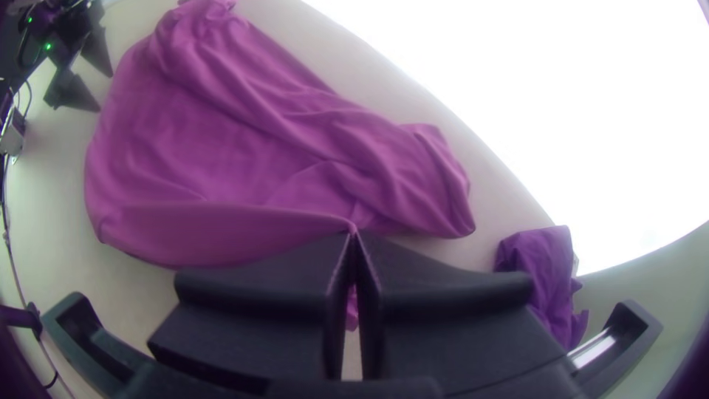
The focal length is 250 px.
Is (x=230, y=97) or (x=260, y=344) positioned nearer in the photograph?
(x=260, y=344)

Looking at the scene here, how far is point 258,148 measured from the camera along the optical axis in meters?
0.257

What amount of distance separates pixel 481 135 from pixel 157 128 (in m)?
0.471

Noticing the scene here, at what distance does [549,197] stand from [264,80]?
52.1 cm

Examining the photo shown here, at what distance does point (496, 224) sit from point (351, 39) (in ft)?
1.238

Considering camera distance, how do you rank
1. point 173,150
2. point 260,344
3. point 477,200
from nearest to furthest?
point 260,344 → point 173,150 → point 477,200

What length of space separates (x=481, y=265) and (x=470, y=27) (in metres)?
0.456

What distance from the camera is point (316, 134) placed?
0.278 metres

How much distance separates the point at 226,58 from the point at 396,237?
321mm

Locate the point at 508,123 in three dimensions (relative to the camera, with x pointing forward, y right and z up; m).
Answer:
(0.431, 0.303, 0.092)

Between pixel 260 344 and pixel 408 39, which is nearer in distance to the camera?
pixel 260 344

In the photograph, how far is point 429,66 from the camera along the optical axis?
16.95 inches

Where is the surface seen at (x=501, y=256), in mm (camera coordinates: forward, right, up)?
(278, 192, -113)

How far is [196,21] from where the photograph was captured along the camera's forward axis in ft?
0.979

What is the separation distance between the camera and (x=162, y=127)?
23.8 cm

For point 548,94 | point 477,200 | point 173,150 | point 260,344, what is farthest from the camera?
point 548,94

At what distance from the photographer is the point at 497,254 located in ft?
0.944

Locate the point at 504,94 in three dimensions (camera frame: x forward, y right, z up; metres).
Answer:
(0.471, 0.326, 0.164)

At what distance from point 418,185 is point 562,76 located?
413 mm

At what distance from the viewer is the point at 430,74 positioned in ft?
1.365

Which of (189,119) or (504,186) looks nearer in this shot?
(189,119)

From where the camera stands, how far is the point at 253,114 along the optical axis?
27.0cm

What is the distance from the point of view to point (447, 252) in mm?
275
